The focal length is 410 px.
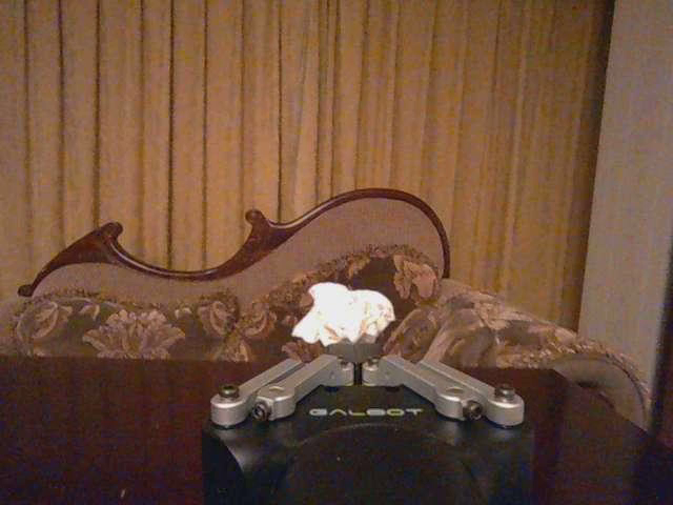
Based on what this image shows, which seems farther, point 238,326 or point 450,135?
point 450,135

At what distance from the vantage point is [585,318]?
6.304ft

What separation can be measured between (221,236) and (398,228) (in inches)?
39.95

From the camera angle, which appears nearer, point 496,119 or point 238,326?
point 238,326

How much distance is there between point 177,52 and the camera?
203.4cm

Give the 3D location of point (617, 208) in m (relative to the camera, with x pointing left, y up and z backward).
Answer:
(-1.223, 0.197, -1.743)

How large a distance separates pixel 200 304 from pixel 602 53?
2.412 metres

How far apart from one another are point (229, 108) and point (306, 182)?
0.537 meters

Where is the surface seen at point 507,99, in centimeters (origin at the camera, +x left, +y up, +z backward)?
(-94.6, 83.9, -220.4)

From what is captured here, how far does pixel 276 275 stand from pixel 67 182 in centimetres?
130.1

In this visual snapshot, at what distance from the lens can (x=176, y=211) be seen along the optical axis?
2137 mm

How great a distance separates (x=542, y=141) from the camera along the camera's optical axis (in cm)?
224.1

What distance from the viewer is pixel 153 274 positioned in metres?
1.642

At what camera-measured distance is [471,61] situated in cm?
217.0

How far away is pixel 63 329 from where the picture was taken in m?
1.328

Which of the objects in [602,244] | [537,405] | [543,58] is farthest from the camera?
[543,58]

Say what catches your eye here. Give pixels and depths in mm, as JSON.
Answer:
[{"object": "tabletop", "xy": [96, 404], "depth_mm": 389}]

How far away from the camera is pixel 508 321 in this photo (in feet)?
3.558
